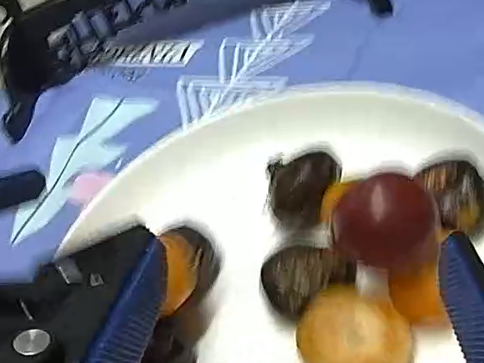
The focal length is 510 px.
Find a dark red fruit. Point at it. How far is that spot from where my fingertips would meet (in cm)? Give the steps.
Where the fingertips would meet: pixel (309, 251), depth ≈ 12.9 cm
Dark red fruit: pixel (382, 225), depth ≈ 17.6 cm
Forward = object depth - fingertip depth = 17.6 - 12.9 = 4.7 cm
Right of the fingertips ≈ 2.6 cm
Down from the fingertips ≈ 0.4 cm
Distance = sqrt(forward^2 + right^2 + down^2) = sqrt(4.7^2 + 2.6^2 + 0.4^2) = 5.4 cm
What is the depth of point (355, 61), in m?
0.385
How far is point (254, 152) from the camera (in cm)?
30.2
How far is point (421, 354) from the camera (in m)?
0.189
